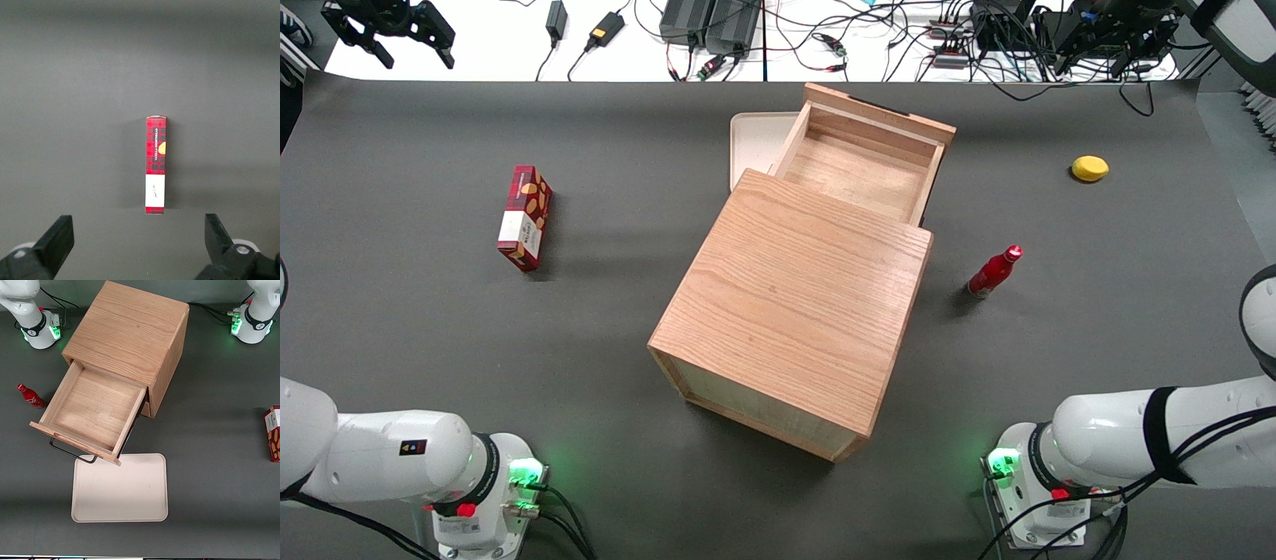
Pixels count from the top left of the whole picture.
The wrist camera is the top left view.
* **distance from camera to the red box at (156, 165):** 49.9 cm
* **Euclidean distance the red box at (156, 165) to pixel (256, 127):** 26.4 cm
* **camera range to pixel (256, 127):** 53.5 cm
